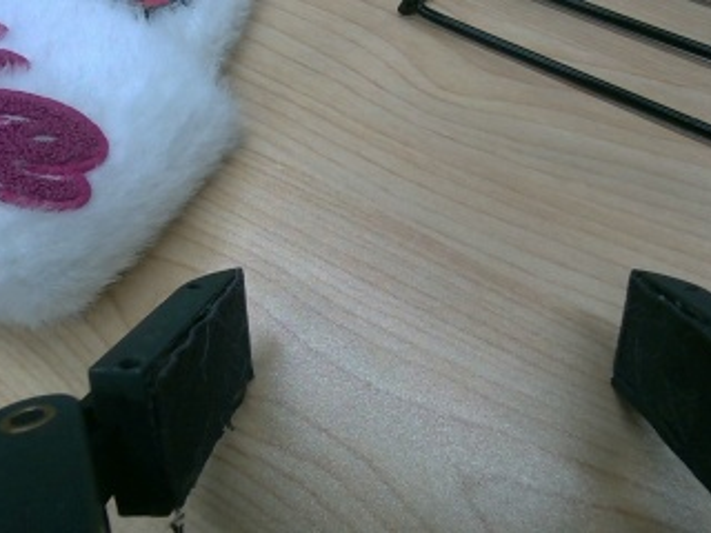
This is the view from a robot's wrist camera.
- Can you tell if pixel x=563, y=292 is closer to the camera than pixel x=681, y=316?
- Nope
- Can you tell if pixel x=154, y=254 is closer to the camera than pixel x=483, y=411?
- Nope
- How far away from the viewer does pixel x=525, y=303 sit? Roughly is fine.
- 107 mm
